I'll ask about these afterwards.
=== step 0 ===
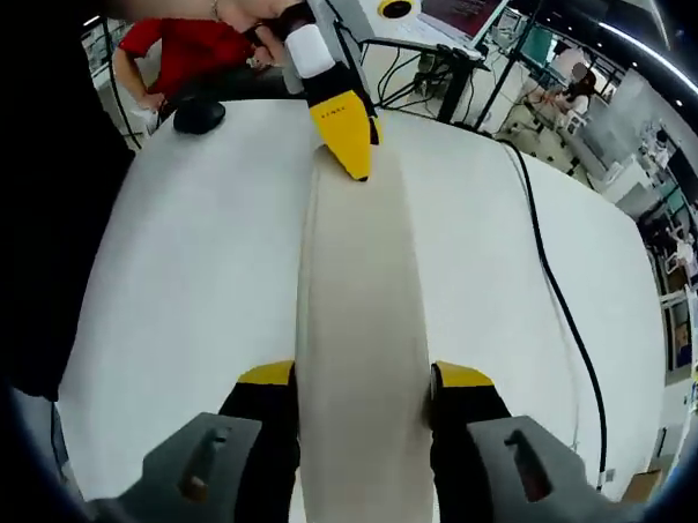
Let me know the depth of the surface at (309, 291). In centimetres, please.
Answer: 10.3 centimetres.
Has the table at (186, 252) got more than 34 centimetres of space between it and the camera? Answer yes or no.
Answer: No.
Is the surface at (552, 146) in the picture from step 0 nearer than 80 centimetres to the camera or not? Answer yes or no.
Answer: No.
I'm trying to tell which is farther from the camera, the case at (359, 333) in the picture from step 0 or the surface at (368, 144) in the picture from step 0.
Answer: The surface at (368, 144) in the picture from step 0.
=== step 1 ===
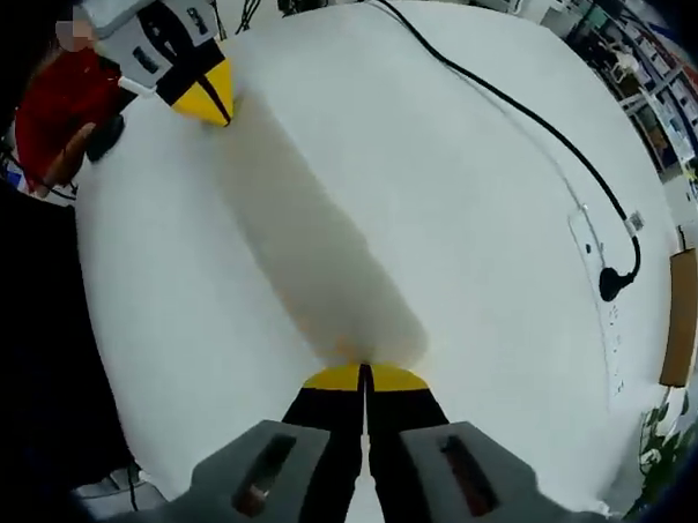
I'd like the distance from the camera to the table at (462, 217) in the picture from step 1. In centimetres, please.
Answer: 16.2 centimetres.
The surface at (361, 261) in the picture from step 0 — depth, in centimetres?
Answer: 11.0 centimetres.
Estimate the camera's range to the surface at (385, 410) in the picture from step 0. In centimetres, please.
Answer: 8.4 centimetres.
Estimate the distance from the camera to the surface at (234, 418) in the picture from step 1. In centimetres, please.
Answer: 14.3 centimetres.
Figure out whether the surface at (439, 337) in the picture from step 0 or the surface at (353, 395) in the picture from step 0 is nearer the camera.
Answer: The surface at (353, 395) in the picture from step 0.
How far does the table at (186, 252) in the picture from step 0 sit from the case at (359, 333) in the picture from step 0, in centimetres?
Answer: 17.1 centimetres.
